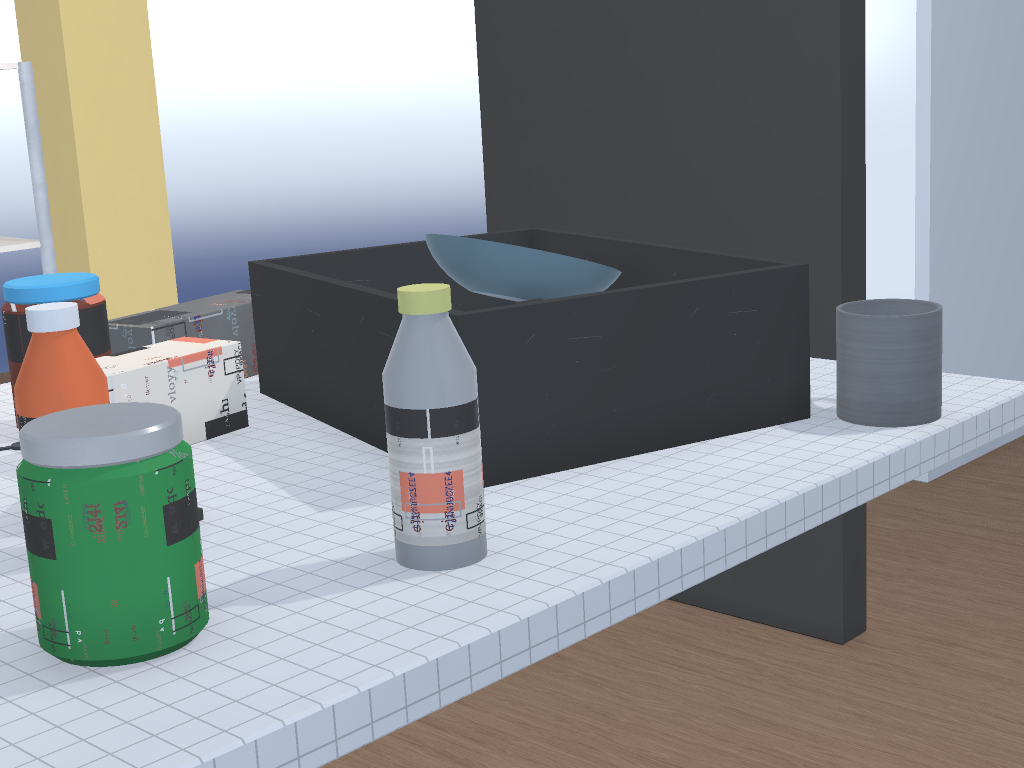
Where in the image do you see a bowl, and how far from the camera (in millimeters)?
[516, 269], 1187 millimeters

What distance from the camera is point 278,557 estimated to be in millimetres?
873

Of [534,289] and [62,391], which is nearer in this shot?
[62,391]

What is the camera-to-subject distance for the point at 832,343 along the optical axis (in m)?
2.557

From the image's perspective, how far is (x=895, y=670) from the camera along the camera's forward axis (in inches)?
100.44

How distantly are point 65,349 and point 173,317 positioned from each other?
1.534 feet

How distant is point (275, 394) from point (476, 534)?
0.495 m

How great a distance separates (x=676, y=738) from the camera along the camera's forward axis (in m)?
2.343

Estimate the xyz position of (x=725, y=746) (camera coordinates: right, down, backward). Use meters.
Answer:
(0.337, 0.572, -2.307)

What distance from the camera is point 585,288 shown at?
121.9 cm

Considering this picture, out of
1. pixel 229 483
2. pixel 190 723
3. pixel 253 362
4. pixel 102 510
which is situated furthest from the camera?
pixel 253 362

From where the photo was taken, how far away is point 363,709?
0.685 m

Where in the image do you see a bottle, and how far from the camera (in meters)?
[433,437], 0.817 meters

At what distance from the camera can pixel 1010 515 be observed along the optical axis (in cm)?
333.8

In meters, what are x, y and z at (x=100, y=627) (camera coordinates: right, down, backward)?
(-0.200, 0.119, -0.712)

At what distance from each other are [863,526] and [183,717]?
2162 millimetres

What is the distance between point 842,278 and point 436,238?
1451 millimetres

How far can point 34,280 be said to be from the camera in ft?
3.955

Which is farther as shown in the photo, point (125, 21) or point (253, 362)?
point (125, 21)
